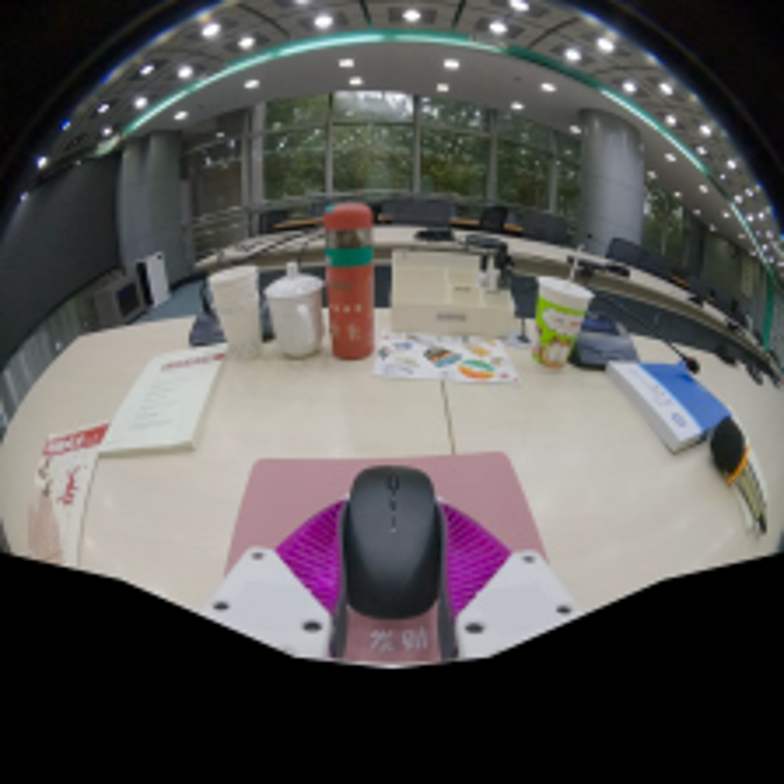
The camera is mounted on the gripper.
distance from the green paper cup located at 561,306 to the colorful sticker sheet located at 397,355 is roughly 0.258 meters
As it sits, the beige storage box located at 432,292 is 0.111 meters tall.
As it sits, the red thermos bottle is 0.214 meters tall.
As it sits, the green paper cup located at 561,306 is 0.134 meters tall.
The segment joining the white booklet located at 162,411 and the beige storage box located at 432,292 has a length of 0.481 meters.
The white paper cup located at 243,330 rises 0.086 meters from the table.
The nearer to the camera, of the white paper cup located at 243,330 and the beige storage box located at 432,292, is the white paper cup.
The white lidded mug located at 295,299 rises 0.116 meters from the table.
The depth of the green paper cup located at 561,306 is 0.372 meters.
